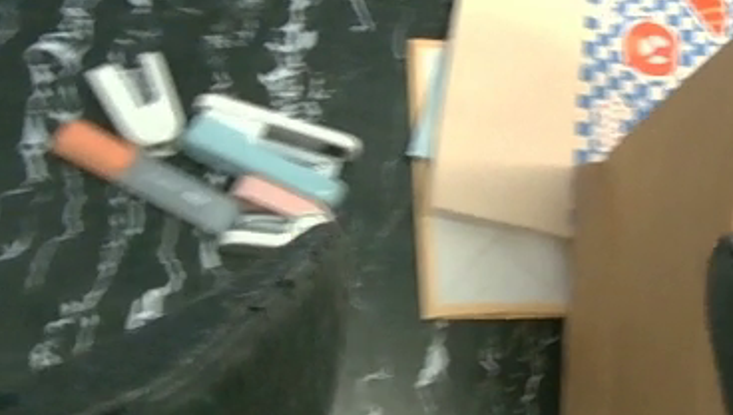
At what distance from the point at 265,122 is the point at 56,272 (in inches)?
5.88

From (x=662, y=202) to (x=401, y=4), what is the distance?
0.954 feet

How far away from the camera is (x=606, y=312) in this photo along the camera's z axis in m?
0.52

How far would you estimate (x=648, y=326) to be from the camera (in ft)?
1.47

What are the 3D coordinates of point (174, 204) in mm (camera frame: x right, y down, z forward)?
(-115, -3, 568)

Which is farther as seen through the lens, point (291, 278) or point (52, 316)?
point (52, 316)

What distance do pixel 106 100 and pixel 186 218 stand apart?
8.8 cm

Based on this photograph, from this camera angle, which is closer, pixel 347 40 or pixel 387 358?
pixel 387 358

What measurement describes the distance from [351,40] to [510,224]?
180 mm

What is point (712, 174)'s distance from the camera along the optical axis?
1.256 ft

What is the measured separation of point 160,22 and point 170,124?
9.2cm

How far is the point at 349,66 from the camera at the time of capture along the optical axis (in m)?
0.63

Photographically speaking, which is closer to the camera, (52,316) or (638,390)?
(638,390)

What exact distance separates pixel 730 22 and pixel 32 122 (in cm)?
52.0

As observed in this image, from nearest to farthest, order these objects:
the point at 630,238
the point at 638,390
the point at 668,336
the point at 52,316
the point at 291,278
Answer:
1. the point at 291,278
2. the point at 668,336
3. the point at 638,390
4. the point at 630,238
5. the point at 52,316

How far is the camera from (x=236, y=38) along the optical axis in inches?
24.51

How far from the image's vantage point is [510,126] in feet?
2.00

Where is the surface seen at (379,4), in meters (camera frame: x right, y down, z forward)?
(0.011, -0.152, 0.651)

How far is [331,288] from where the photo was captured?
0.440ft

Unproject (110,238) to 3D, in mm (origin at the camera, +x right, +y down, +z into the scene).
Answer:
(-151, 17, 566)

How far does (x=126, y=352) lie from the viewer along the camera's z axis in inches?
3.81

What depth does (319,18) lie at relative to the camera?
63.9cm

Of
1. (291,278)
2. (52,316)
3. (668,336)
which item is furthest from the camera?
(52,316)
